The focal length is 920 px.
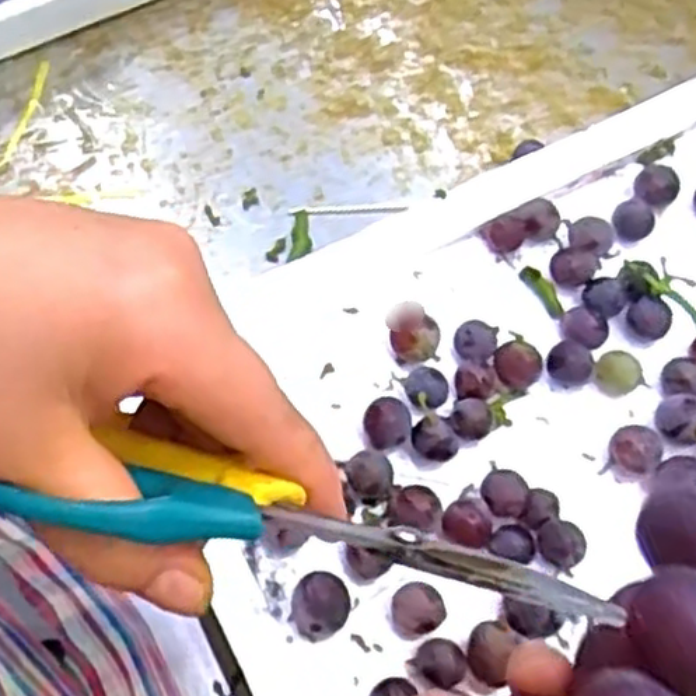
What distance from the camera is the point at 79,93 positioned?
61.0cm

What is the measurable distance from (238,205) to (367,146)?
0.096m

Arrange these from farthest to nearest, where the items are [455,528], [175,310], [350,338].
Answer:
[350,338] > [455,528] > [175,310]

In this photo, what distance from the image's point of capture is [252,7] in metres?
0.641

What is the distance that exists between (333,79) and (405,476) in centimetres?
28.5

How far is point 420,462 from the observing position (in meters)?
0.489

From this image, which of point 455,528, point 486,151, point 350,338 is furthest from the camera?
point 486,151

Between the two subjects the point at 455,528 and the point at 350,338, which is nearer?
the point at 455,528

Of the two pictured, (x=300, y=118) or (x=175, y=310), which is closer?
(x=175, y=310)

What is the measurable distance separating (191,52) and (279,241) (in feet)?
0.564

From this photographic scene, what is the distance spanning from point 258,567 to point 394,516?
2.82 inches

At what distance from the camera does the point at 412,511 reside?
0.460m

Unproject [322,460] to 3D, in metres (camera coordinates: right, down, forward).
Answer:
(-0.007, 0.028, 0.234)

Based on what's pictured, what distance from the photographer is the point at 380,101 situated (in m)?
0.614

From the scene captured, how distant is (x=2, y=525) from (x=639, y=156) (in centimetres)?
42.7

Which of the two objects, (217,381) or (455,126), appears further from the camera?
(455,126)

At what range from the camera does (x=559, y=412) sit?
512mm

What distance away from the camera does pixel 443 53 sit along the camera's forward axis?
632 millimetres

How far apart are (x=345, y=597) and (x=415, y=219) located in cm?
22.0

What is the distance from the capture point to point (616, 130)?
1.860 feet

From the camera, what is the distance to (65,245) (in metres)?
0.201

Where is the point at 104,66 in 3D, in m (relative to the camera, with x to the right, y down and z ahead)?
(-0.172, -0.199, 0.618)

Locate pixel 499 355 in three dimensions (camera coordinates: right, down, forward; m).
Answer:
(0.079, 0.003, 0.506)
